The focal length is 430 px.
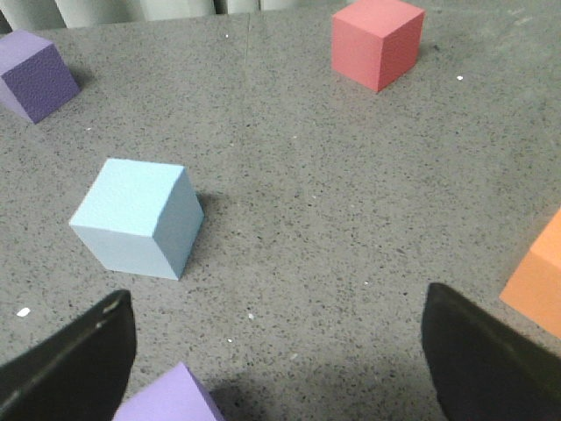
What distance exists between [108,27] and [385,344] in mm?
498

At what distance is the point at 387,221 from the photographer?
0.333 meters

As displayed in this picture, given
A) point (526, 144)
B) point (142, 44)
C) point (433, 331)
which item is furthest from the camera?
point (142, 44)

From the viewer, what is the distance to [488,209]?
33.1 centimetres

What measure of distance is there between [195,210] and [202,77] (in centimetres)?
19.3

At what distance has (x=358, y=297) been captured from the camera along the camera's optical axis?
0.976ft

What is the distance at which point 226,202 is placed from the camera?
36.0 centimetres

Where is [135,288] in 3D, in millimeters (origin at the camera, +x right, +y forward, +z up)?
(-105, 318, -65)

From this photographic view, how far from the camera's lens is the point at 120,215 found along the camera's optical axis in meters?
0.284

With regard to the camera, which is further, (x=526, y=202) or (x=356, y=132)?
(x=356, y=132)

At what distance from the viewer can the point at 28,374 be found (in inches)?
2.96

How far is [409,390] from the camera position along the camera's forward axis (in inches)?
10.20

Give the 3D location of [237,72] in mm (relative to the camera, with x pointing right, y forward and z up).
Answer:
(-43, 468, 138)

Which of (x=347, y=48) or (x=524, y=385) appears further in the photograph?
(x=347, y=48)

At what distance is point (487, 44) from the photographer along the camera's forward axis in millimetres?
458

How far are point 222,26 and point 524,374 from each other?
52.4 centimetres

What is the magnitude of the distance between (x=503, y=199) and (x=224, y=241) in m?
0.218

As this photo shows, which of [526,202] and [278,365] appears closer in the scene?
[278,365]

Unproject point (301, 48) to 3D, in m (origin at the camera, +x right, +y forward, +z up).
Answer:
(0.027, 0.484, 0.169)

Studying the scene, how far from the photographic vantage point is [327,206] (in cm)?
34.7

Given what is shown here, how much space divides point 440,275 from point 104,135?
1.078 ft

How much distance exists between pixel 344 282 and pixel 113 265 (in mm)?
170

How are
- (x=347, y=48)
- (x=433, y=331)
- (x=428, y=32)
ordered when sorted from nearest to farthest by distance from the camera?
(x=433, y=331) < (x=347, y=48) < (x=428, y=32)
